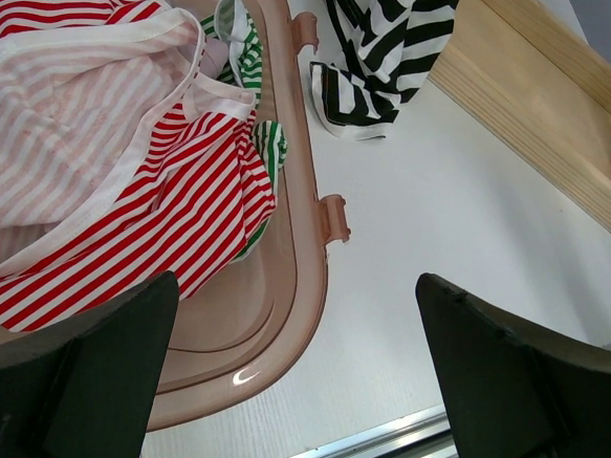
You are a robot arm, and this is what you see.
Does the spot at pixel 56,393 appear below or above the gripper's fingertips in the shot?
below
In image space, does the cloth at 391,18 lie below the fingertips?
no
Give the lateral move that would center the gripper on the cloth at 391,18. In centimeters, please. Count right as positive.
+8.7
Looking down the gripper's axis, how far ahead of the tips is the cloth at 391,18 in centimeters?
34.5
